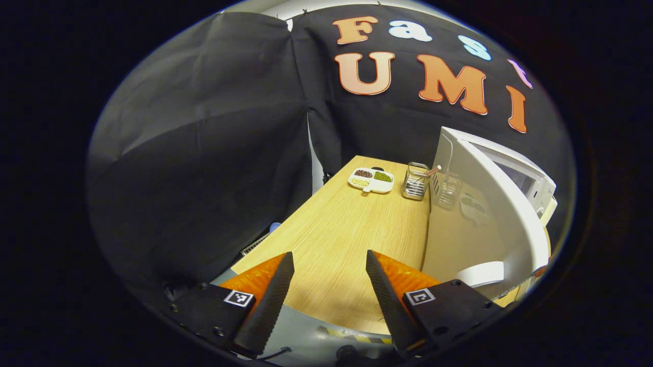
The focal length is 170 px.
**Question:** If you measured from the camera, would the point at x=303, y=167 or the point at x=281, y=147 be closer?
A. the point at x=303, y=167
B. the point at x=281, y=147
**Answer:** B

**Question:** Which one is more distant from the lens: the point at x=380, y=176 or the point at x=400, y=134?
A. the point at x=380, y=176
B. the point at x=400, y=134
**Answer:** B

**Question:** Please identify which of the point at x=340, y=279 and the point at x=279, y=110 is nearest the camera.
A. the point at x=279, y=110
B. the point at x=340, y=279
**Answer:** B

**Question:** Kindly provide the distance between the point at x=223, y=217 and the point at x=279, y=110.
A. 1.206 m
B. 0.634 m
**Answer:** B

